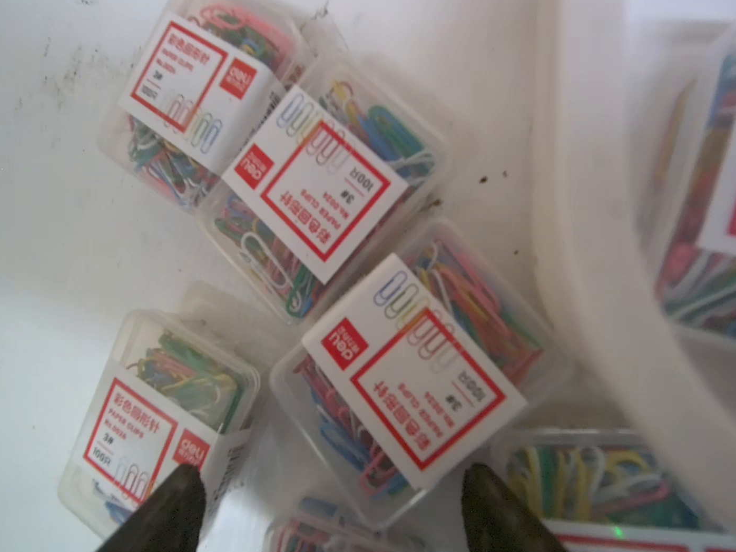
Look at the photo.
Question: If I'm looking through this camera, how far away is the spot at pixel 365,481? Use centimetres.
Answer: approximately 9.6 cm

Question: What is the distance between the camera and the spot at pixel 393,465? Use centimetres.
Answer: approximately 9.4 cm

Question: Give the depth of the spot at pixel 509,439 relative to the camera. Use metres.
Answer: approximately 0.099 m

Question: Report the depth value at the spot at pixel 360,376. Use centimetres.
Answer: approximately 9.6 cm

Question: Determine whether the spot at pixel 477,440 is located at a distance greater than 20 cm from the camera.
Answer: no

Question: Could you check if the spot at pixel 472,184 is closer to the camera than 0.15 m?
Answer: yes

